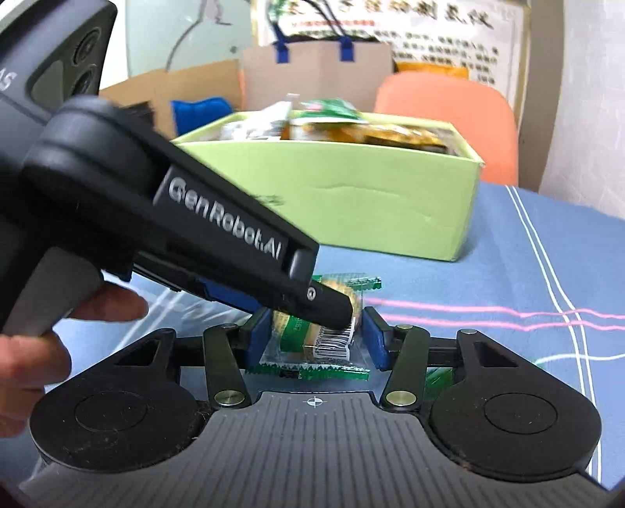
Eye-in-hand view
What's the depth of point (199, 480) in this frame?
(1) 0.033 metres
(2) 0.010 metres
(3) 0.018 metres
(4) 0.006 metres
(1)
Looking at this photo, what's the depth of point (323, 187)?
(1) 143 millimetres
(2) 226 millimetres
(2)
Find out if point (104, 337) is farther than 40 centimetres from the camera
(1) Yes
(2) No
(2)
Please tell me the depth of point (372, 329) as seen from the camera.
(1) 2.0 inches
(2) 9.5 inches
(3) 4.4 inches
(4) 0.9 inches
(3)
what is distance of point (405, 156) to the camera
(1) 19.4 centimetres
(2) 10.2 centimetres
(1)
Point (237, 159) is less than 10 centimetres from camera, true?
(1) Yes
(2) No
(2)
